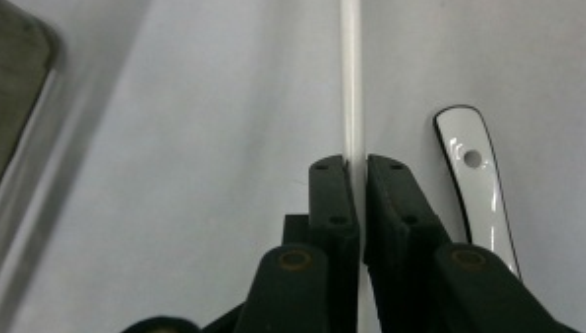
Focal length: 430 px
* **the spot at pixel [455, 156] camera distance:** 6 inches
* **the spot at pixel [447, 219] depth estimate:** 6 inches
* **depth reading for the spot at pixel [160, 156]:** 6 inches
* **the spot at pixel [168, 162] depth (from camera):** 6 inches
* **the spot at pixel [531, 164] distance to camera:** 6 inches
